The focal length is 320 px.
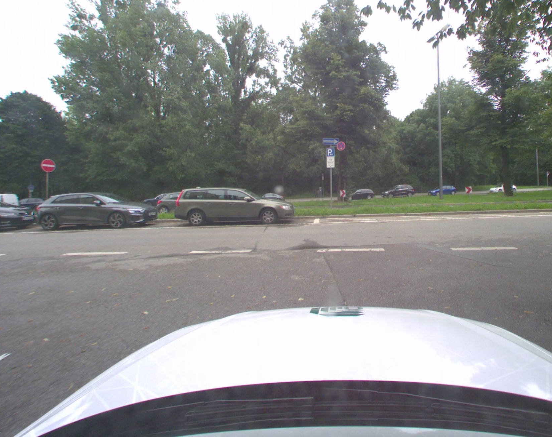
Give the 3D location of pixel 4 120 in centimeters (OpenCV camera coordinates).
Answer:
(-3264, -1209, 4507)

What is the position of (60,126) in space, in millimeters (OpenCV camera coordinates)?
(-29357, -12914, 49908)

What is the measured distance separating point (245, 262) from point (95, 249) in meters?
4.85

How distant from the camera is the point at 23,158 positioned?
4587 centimetres

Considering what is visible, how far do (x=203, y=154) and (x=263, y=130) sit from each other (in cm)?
989

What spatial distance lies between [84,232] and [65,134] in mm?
38900

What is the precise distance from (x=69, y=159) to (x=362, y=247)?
5101cm

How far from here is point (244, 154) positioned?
53790 mm

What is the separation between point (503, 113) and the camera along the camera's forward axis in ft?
84.6

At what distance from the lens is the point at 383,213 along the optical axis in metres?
14.6

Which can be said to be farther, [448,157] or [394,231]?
[448,157]

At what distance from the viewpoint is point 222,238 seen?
34.7 ft

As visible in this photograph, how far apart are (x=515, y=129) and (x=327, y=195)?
29.5 m

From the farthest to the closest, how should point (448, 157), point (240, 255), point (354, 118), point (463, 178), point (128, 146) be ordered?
1. point (463, 178)
2. point (448, 157)
3. point (128, 146)
4. point (354, 118)
5. point (240, 255)

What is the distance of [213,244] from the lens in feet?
30.3

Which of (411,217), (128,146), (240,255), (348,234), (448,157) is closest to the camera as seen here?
(240,255)

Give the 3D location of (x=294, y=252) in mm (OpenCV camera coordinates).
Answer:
(491, 775, 7691)

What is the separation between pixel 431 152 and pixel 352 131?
34.8 m

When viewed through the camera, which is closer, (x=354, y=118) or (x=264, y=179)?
(x=354, y=118)

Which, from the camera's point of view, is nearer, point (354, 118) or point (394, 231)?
point (394, 231)

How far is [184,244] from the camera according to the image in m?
9.75

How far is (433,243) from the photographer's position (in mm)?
7844

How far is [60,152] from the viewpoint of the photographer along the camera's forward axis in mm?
49190
